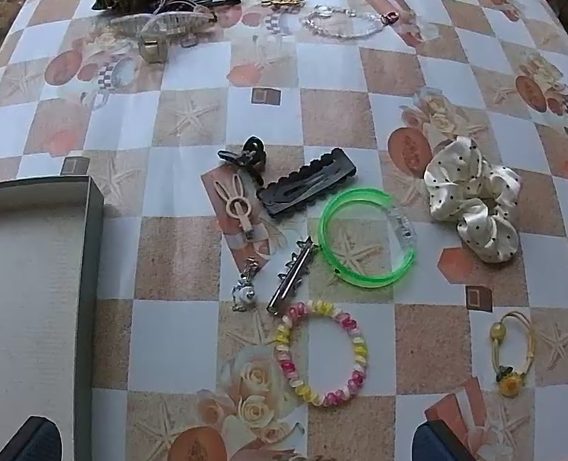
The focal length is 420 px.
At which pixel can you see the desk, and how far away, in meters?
(366, 95), 0.378 meters

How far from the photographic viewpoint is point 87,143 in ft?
1.112

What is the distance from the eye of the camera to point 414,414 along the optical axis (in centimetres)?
27.1

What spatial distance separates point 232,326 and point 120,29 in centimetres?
34.2

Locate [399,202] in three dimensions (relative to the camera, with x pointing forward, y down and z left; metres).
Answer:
(0.335, -0.025, -0.095)

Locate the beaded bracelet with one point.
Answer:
(322, 353)

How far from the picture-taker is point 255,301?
0.968 feet

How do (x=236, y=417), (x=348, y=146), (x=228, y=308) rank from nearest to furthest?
(x=236, y=417) → (x=228, y=308) → (x=348, y=146)

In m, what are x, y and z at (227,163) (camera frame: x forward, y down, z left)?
(0.338, -0.055, 0.045)

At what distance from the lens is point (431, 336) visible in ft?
0.963

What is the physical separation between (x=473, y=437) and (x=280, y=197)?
0.237m

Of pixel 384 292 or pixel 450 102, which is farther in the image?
pixel 450 102

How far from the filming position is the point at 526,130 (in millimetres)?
383

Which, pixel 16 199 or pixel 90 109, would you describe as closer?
pixel 16 199

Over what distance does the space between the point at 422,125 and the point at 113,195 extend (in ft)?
0.914

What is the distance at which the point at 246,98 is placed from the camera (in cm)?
36.7

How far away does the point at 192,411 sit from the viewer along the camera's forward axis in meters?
0.262

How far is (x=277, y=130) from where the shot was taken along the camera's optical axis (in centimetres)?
35.5

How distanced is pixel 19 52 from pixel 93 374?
1.241 ft
